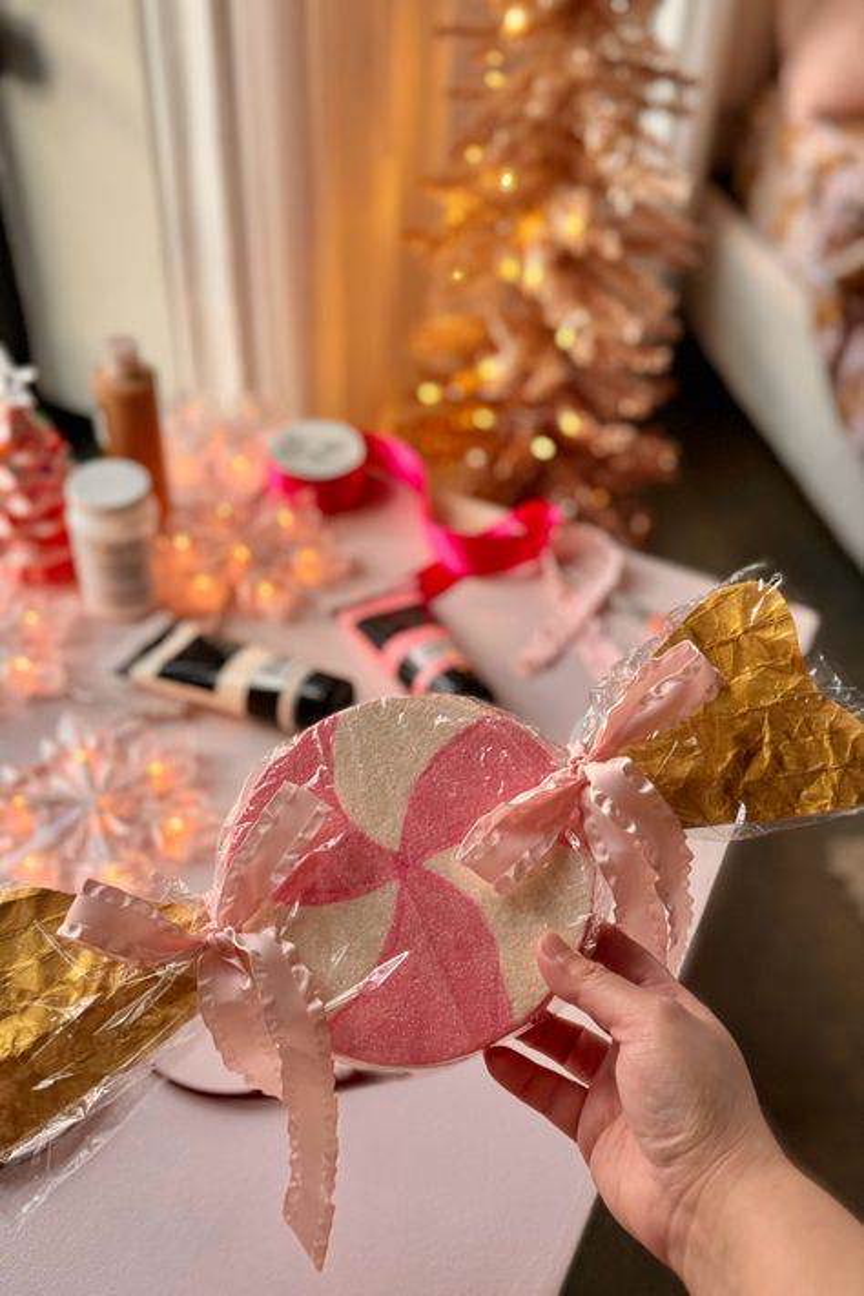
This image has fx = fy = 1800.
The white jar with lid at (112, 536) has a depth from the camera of 42.3 inches.
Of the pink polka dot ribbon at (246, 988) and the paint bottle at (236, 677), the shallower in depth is the pink polka dot ribbon.
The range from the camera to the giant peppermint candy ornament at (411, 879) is 31.0 inches.
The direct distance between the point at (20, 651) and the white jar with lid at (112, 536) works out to 3.5 inches.
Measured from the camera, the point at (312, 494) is 47.0 inches away.
